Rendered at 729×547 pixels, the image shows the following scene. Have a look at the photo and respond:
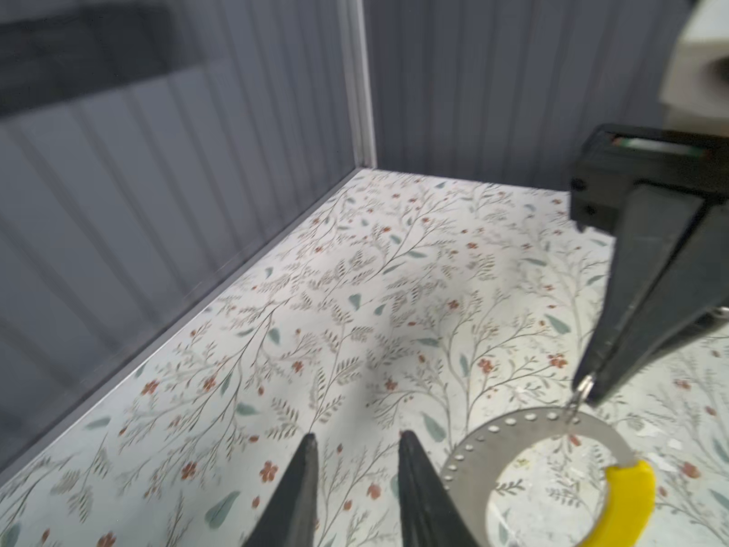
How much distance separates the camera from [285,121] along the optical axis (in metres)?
0.574

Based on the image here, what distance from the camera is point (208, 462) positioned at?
0.297m

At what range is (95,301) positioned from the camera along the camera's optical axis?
0.374 metres

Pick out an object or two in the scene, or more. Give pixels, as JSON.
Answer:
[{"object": "keyring", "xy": [510, 431]}]

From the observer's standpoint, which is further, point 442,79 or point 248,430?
point 442,79

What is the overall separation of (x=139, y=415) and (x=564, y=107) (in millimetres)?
787

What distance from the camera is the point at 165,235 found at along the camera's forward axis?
431 millimetres

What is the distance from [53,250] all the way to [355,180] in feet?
1.767

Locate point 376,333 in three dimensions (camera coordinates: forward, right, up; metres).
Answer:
(0.391, 0.014, -0.071)

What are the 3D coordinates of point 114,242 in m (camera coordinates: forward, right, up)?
(0.378, -0.316, 0.036)

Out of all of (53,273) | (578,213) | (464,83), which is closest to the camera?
(578,213)

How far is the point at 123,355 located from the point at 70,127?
0.894 feet

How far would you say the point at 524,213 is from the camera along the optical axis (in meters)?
0.546

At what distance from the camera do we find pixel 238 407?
33.7cm

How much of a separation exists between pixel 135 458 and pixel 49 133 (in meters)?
0.324

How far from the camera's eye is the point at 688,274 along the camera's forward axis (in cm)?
10.8

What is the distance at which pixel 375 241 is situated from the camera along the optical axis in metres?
0.534

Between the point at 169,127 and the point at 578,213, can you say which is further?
the point at 169,127
